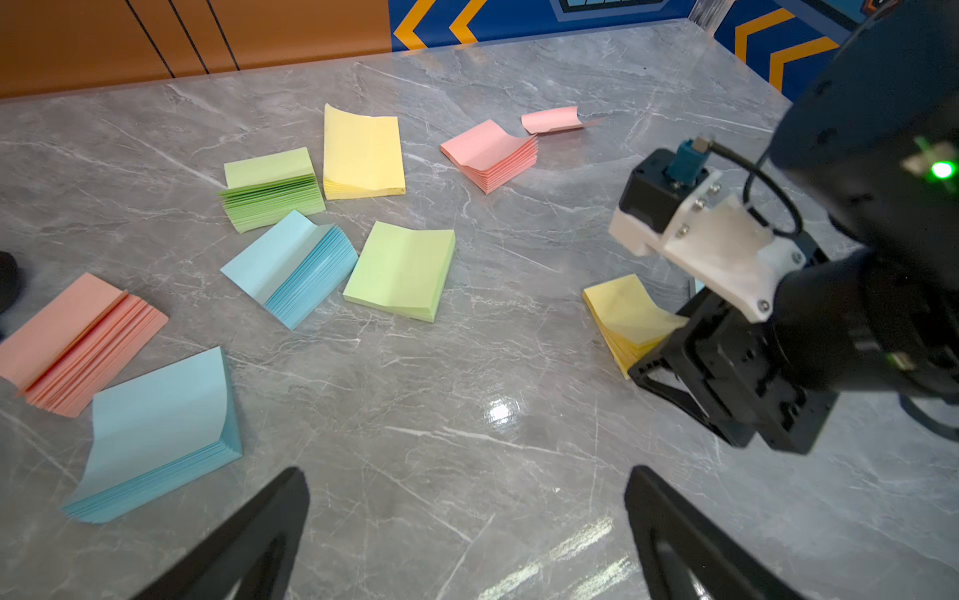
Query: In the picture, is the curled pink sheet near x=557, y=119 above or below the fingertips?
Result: Above.
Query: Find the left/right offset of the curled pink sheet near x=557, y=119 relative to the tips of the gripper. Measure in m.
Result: Right by 0.108 m.
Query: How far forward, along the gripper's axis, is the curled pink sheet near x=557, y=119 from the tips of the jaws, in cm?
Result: 39.0 cm.
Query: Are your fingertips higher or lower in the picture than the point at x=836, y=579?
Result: Higher.
